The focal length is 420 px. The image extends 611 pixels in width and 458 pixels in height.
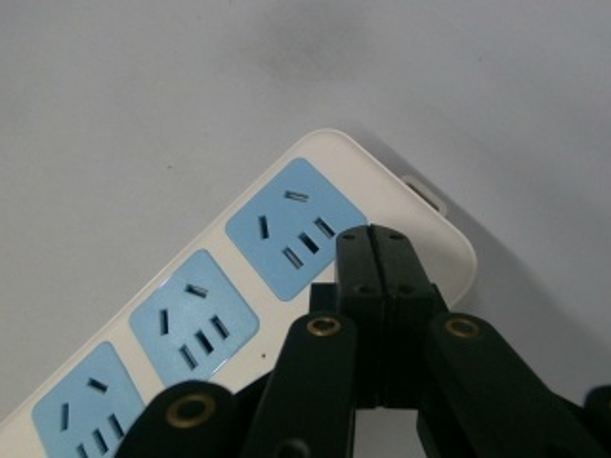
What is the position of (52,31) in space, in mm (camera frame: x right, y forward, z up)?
(-151, 254, 118)

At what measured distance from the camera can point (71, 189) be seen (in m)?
0.204

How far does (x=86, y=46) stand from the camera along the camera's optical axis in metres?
0.237

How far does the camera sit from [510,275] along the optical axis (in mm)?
126

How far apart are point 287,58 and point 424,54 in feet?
0.197

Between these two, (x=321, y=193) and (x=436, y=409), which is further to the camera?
(x=321, y=193)

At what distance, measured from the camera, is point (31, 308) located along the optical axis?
188 mm

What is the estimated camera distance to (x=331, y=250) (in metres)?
0.118

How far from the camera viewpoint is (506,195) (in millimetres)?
134

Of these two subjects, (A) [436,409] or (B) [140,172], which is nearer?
(A) [436,409]

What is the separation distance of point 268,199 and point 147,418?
0.272ft

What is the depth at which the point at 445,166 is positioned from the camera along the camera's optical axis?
14.4 cm

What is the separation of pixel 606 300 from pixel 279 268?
9.5 cm

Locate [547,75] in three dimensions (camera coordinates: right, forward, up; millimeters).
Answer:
(85, 141, 54)

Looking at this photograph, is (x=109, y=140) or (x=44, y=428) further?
(x=109, y=140)

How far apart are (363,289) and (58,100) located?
0.742ft

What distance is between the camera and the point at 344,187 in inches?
4.84
